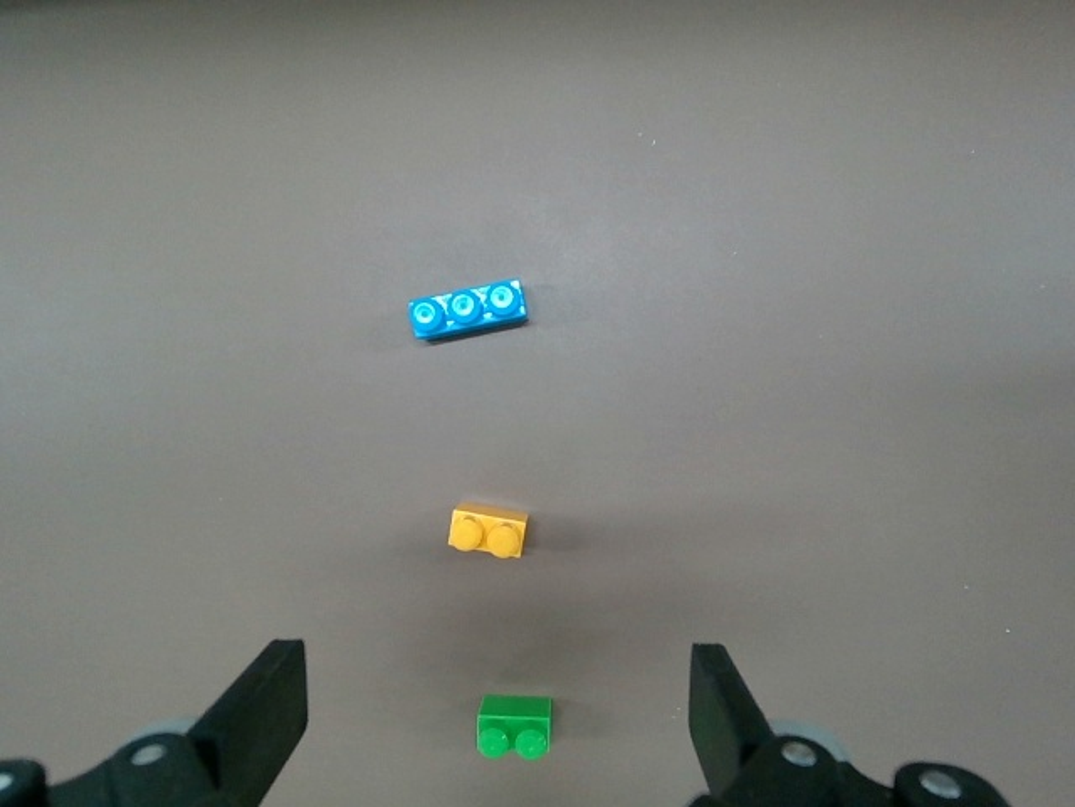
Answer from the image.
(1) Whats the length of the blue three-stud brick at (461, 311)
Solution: I make the blue three-stud brick at (461, 311) about 3.7 inches.
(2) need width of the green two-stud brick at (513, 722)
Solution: Roughly 1.7 inches.
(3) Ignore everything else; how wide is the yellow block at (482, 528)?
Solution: About 1.4 inches, judging by the image.
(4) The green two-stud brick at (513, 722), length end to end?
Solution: 2.4 inches.
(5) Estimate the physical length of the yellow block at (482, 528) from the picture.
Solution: Around 2.4 inches, longest side.
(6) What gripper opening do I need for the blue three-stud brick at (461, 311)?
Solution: Roughly 1.4 inches.
